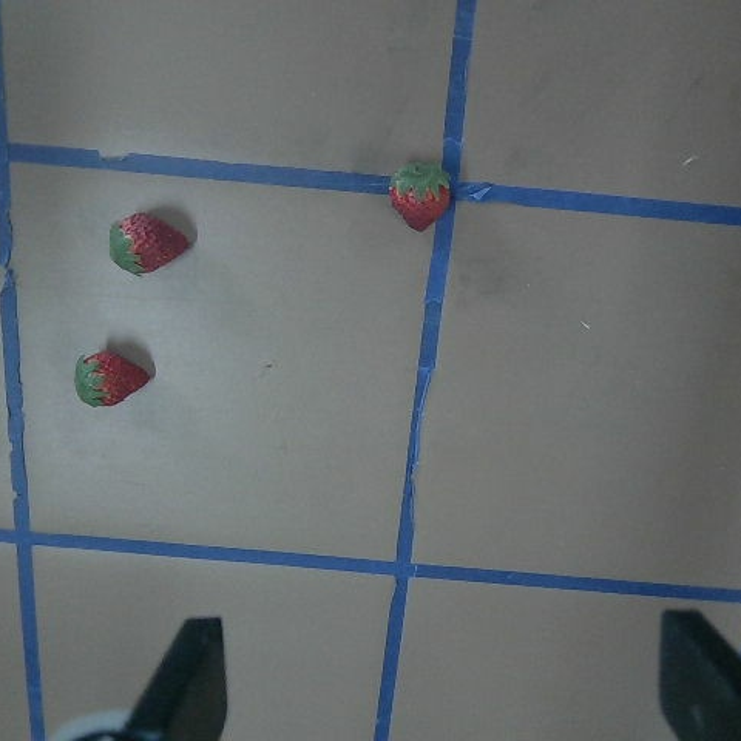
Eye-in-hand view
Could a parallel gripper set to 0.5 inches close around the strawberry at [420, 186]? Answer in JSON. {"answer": false}
